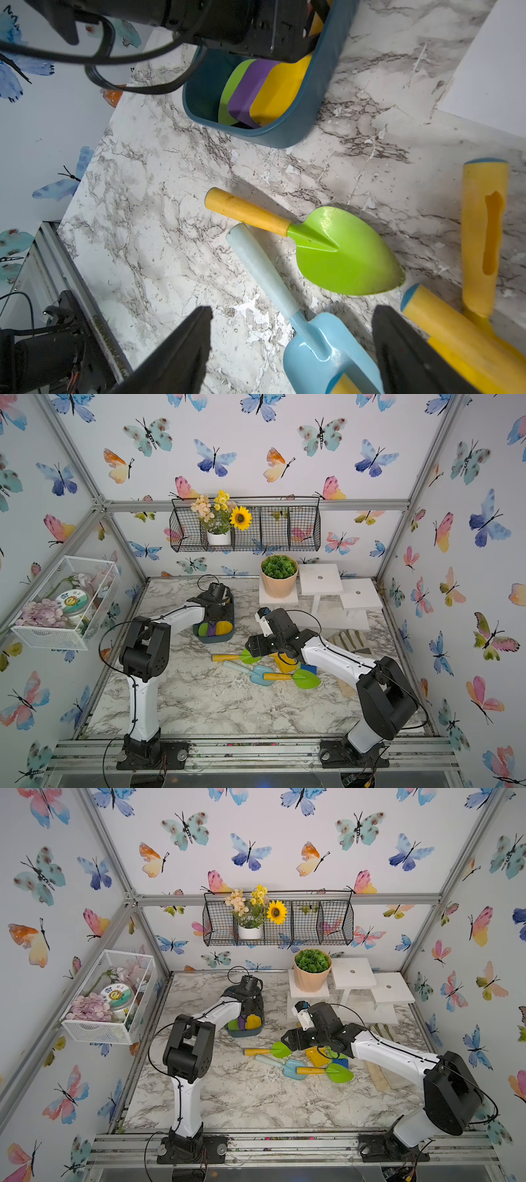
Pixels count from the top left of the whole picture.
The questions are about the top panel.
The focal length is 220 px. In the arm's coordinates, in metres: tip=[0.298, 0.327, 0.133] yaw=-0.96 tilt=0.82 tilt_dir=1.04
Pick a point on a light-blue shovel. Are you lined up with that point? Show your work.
Light-blue shovel: pixel (264, 269)
Going straight down, the gripper lands at: (341, 289)
Gap right in the picture: about -0.073 m
Gap up in the picture: about 0.014 m
Picture right, in the arm's axes = (cos(yaw), sin(yaw)) = (cos(-0.96), sin(-0.96)) = (0.574, -0.819)
Picture up, in the arm's axes = (-sin(yaw), cos(yaw)) = (0.819, 0.574)
Move = gap right * picture right + gap up * picture up = -0.073 * (0.574, -0.819) + 0.014 * (0.819, 0.574) = (-0.030, 0.068) m
New position = tip + move = (0.298, 0.327) + (-0.030, 0.068) = (0.268, 0.395) m
Distance to move = sqrt((-0.030)^2 + 0.068^2) = 0.074 m
Lined up (within 0.02 m)? 0.074 >= 0.02, so no
